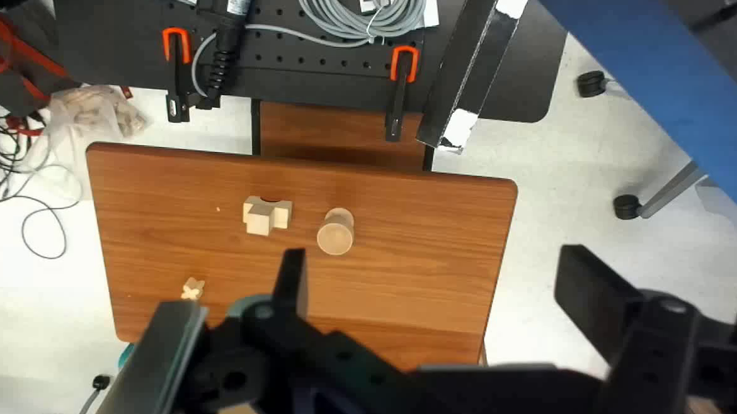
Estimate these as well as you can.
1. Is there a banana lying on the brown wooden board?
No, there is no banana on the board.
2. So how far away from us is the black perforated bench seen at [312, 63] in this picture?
Estimated at 541 mm.
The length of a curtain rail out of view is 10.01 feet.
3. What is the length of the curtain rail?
The curtain rail is 10.01 feet long.
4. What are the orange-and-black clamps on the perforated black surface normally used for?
They are normally used to hold things firmly in place.
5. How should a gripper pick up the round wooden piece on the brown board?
Grip it gently by its sides.
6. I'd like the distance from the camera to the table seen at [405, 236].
Roughly 646 mm.
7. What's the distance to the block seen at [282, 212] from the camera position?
Somewhere near 607 mm.
